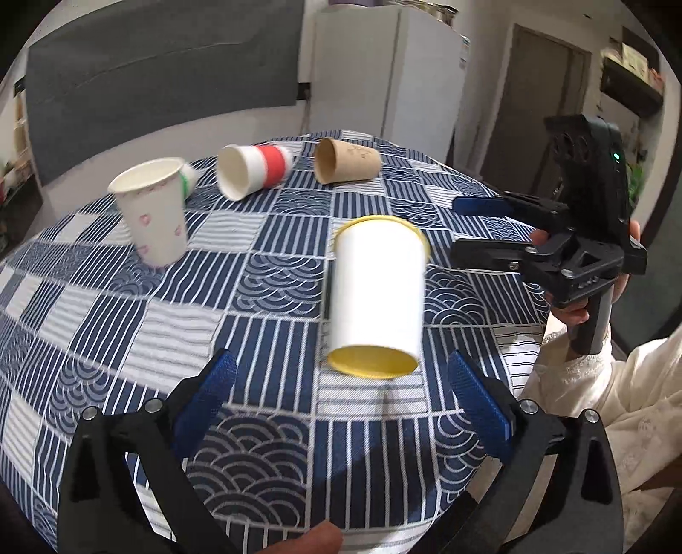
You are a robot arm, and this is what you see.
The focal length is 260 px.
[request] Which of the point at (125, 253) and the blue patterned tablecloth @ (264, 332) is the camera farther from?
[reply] Of the two, the point at (125, 253) and the blue patterned tablecloth @ (264, 332), the farther is the point at (125, 253).
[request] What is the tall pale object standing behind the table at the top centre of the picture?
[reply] It looks like a white refrigerator or cabinet.
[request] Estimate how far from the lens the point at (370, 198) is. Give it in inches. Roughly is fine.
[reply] The point at (370, 198) is at a depth of 14 in.
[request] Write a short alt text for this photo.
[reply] Two black grippers are seen at a table with several paper cups on a blue and white patterned cloth.
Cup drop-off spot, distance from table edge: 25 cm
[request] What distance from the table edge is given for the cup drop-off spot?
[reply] The given distance from the table edge is 25 cm.
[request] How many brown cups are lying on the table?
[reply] There is one brown cup lying on the table.
